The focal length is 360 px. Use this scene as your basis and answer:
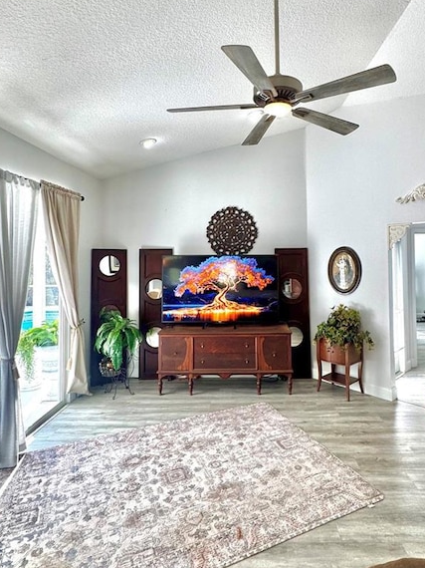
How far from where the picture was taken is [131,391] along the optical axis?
4820 mm

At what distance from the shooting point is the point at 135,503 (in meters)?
2.60

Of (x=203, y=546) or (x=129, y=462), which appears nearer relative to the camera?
(x=203, y=546)

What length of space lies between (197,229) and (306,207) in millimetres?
1601

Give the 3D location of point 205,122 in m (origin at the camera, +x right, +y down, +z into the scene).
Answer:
(-0.07, -1.80, 3.77)

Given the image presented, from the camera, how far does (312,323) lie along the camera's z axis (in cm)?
492

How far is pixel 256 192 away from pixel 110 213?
215cm

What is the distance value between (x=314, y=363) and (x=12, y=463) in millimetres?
3535

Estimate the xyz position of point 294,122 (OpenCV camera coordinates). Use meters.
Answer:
(1.11, -2.21, 4.54)

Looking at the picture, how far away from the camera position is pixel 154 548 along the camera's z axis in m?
2.21

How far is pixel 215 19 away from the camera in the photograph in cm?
207

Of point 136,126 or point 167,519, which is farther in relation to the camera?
point 136,126

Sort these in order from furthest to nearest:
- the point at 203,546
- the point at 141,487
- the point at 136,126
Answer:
1. the point at 136,126
2. the point at 141,487
3. the point at 203,546

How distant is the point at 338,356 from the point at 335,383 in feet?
1.29

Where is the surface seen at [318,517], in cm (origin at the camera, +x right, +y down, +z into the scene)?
(67, 142, 234)

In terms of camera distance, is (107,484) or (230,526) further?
(107,484)

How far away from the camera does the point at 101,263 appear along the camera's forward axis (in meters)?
4.99

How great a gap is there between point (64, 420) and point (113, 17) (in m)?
3.69

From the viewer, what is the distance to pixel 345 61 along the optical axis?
290cm

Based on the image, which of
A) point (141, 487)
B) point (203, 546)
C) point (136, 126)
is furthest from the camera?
point (136, 126)

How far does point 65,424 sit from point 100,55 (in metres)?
3.41

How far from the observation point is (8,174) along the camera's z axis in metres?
3.14

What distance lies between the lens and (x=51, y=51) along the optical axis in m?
2.14
